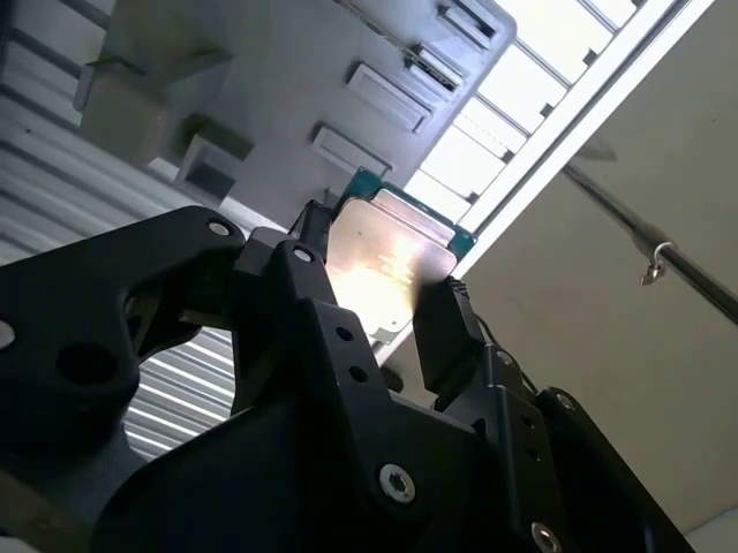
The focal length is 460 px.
1. What depth does the camera see the tray seen at column 290, row 104 at? Use a full sentence.
From the lens, the tray seen at column 290, row 104 is about 309 millimeters away.
2. If I drew a straight line from the cpu seen at column 385, row 259 to the tray seen at column 290, row 104, how long would it be? Use a full sentence.
The segment joining the cpu seen at column 385, row 259 and the tray seen at column 290, row 104 has a length of 208 millimeters.
3. So how far away from us is the cpu seen at column 385, row 259 in this picture? Use a full sentence.
In this image, the depth of the cpu seen at column 385, row 259 is roughly 145 millimeters.
4. The point at column 50, row 368 is how far from the camera? Use a full sentence.
The camera is separated from the point at column 50, row 368 by 58 millimeters.
